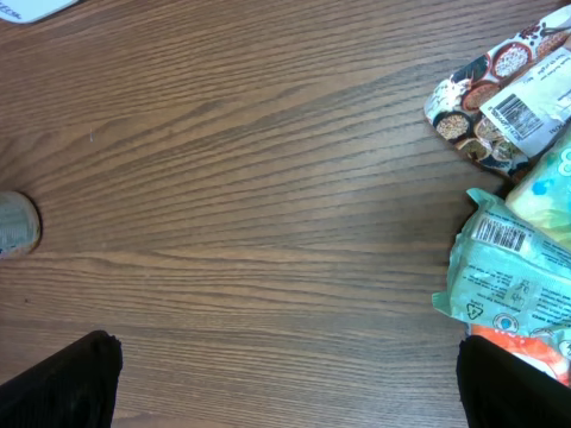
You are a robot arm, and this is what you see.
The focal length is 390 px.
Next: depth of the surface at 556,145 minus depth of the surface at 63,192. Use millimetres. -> Roughly -202 millimetres.
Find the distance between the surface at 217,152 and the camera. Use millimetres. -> Roughly 313 millimetres.
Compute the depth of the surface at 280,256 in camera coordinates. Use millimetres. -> Roughly 305 millimetres.
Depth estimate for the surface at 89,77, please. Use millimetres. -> Roughly 349 millimetres.
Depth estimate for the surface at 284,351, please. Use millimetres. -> Roughly 315 millimetres.
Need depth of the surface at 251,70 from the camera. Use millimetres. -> Roughly 293 millimetres.
